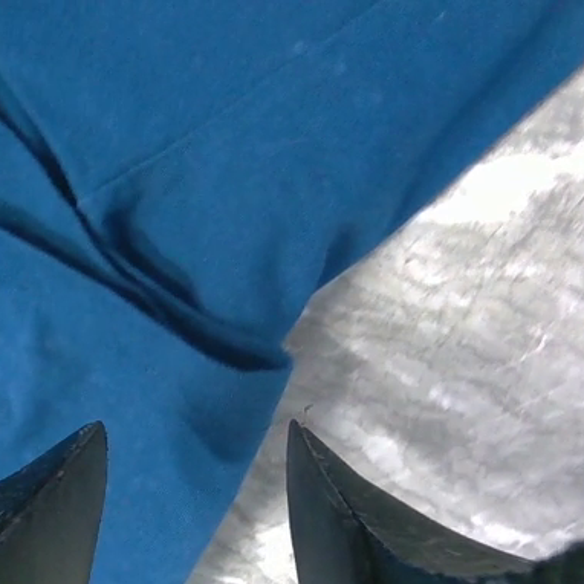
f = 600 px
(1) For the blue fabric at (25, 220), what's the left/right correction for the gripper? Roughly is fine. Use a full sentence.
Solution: With respect to the gripper tips, the lateral displacement of the blue fabric at (25, 220) is 52 mm to the left.
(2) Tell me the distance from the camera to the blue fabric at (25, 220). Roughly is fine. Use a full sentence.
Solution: The distance from the camera to the blue fabric at (25, 220) is 179 mm.
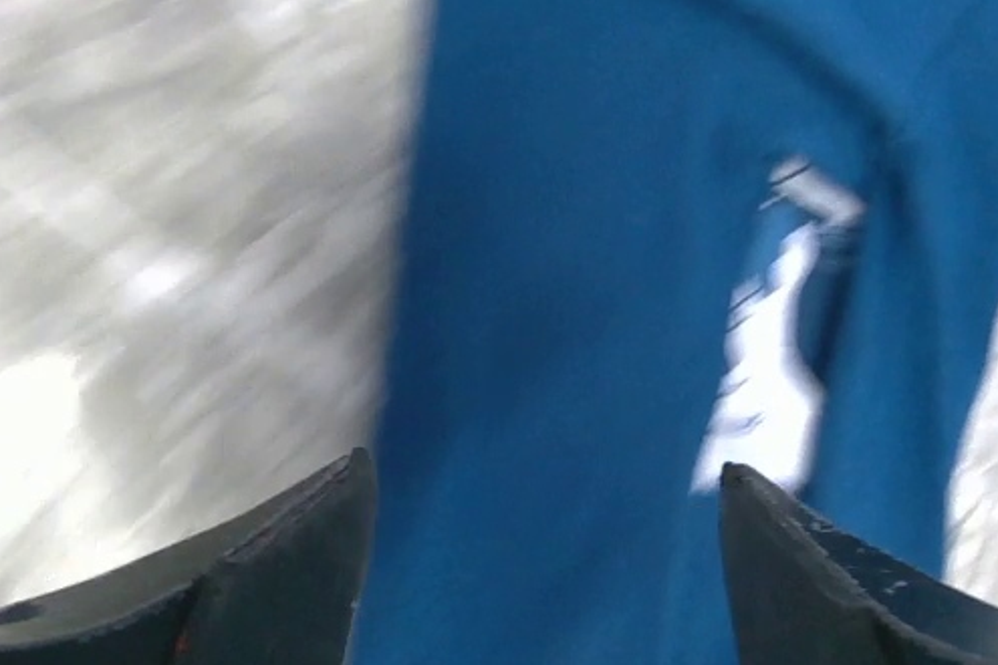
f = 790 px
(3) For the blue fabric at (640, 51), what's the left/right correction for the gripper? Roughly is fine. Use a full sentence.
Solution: With respect to the gripper tips, the lateral displacement of the blue fabric at (640, 51) is 23 mm to the right.
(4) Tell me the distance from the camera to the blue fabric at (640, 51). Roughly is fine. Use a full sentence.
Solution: The distance from the camera to the blue fabric at (640, 51) is 228 mm.
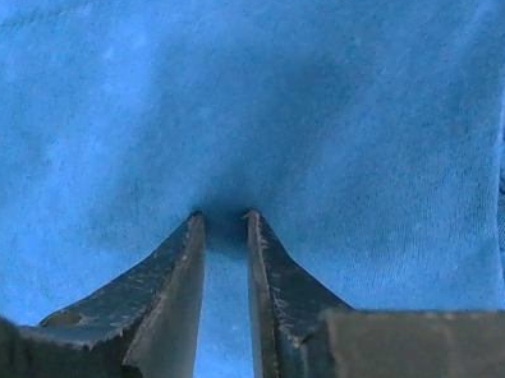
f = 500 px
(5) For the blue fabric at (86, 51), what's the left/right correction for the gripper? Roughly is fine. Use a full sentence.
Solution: With respect to the gripper tips, the lateral displacement of the blue fabric at (86, 51) is 32 mm to the left.
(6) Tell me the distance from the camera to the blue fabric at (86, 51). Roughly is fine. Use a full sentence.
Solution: The distance from the camera to the blue fabric at (86, 51) is 118 mm.
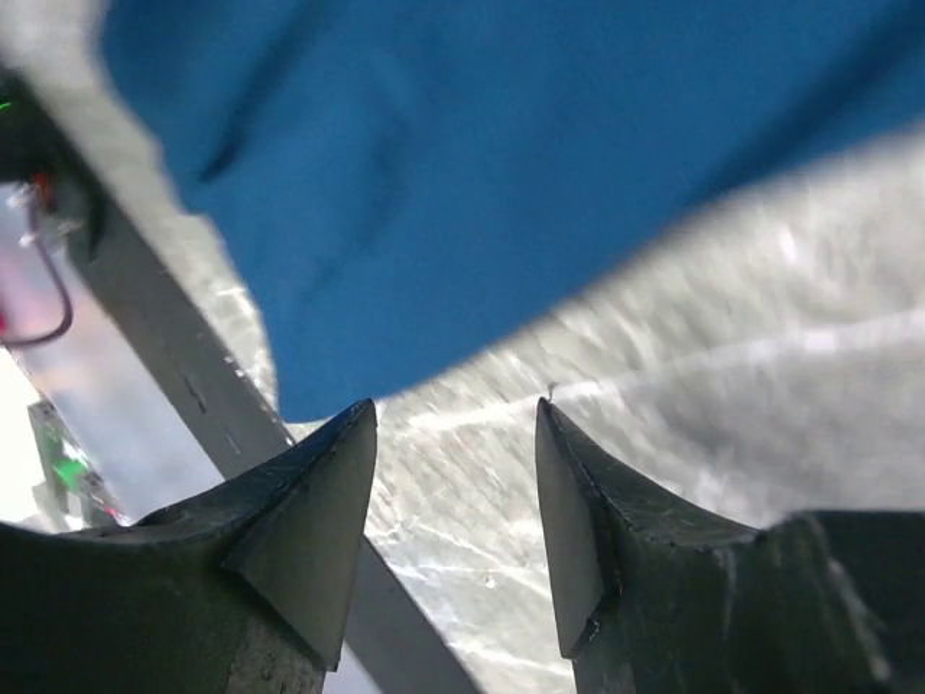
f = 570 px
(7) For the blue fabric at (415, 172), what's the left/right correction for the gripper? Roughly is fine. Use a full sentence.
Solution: With respect to the gripper tips, the lateral displacement of the blue fabric at (415, 172) is 14 mm to the left.
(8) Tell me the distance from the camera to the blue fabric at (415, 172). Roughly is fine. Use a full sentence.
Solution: The distance from the camera to the blue fabric at (415, 172) is 184 mm.
